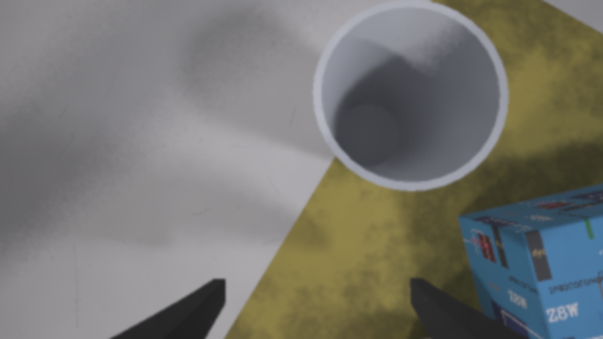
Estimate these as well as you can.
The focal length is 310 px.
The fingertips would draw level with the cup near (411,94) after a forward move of 22mm.
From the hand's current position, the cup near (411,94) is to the right.
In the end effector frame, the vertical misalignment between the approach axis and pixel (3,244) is 6mm up.
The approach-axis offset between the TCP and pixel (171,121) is 68mm.
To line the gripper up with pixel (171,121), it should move 106mm left and 94mm up.
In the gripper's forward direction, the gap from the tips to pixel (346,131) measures 62mm.
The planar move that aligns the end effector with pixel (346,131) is 20mm right and 86mm up.
